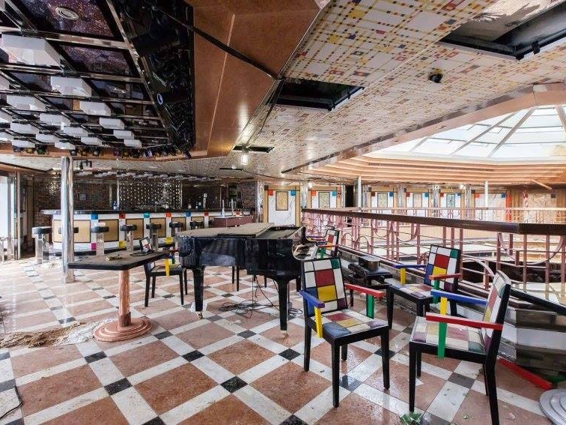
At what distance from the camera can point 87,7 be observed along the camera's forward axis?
177cm

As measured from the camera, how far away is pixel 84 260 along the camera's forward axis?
123 inches

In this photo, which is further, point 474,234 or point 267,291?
point 474,234

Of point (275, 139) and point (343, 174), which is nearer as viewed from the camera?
point (275, 139)

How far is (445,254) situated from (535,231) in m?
0.82

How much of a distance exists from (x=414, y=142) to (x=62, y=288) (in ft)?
35.2

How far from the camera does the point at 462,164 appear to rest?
11.0 meters

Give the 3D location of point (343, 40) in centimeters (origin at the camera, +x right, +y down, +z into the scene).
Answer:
(43, -122, 207)

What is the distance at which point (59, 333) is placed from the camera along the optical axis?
334 centimetres

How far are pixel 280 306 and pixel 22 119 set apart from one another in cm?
430

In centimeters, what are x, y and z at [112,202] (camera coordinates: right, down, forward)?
(-638, -39, 1118)

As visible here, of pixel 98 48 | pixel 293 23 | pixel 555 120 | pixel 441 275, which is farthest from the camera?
pixel 555 120

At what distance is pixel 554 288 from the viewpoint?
8.09 ft

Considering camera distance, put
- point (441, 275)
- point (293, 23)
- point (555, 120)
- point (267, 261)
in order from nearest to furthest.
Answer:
1. point (293, 23)
2. point (441, 275)
3. point (267, 261)
4. point (555, 120)

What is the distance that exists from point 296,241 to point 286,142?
81.3 inches

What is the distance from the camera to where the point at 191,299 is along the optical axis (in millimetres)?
4466

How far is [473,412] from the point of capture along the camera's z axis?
6.32 ft

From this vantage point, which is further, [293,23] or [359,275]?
[359,275]

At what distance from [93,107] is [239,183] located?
10417 mm

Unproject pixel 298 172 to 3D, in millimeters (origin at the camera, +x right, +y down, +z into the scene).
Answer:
(548, -1390, 10271)

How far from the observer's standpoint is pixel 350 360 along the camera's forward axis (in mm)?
2637

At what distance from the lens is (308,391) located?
2211 mm

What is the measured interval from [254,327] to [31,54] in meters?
3.11
